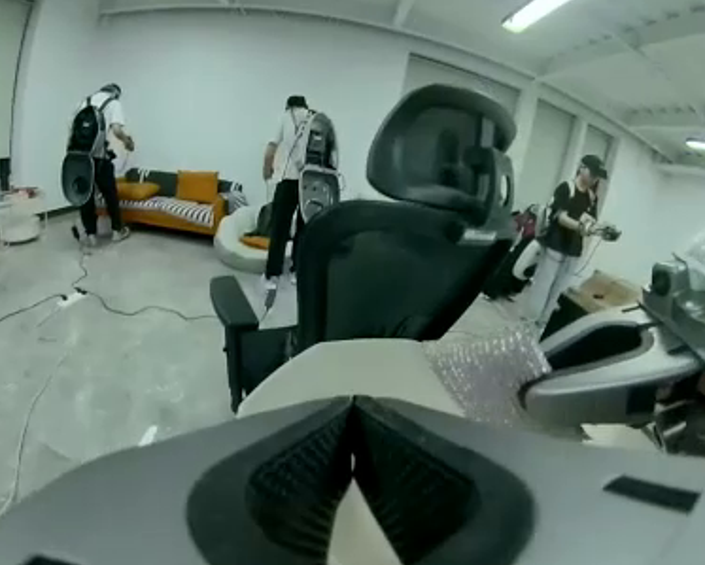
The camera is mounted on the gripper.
Can you tell me whether pixel (337, 68) or pixel (550, 135) is closer to the camera? pixel (337, 68)
Can you tell me whether pixel (513, 33) or pixel (343, 223) is closer to the camera? pixel (343, 223)
In this picture, how far from the camera is pixel (163, 53)? Answer in feet. approximately 8.1 feet
Distance of pixel (295, 25) from the lens? Answer in feet. approximately 8.2 feet
